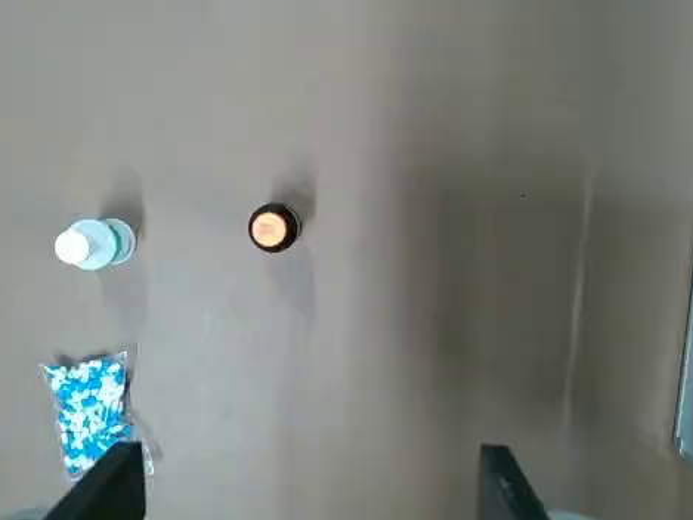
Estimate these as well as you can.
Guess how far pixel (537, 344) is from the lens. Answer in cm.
60.9
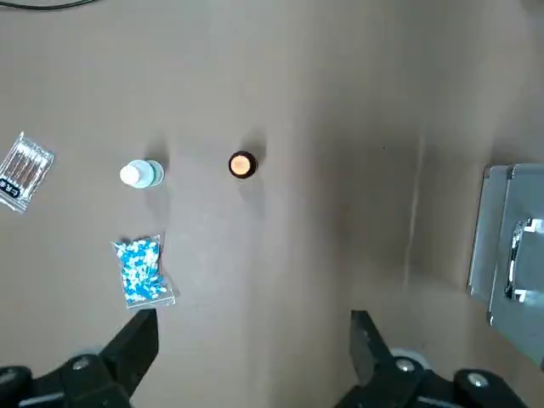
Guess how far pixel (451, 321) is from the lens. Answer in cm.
64.3
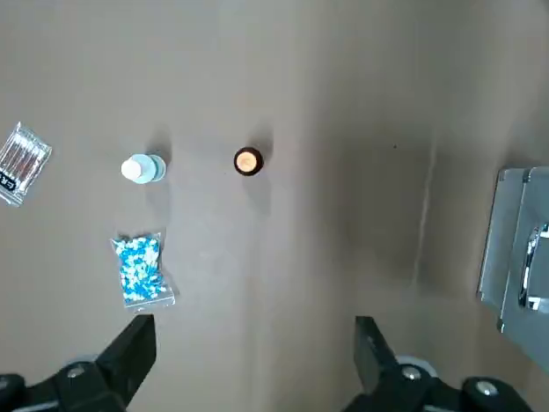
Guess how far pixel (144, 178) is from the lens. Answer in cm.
52.1
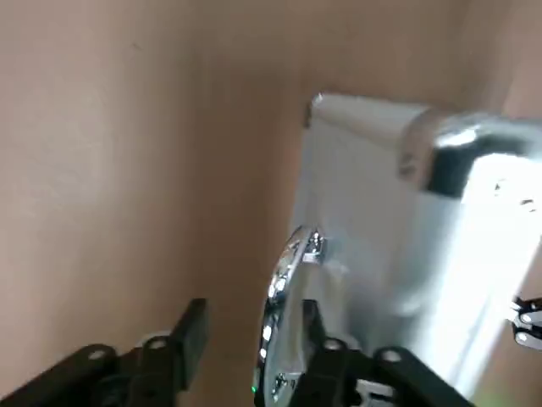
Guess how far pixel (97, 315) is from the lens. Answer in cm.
41.0
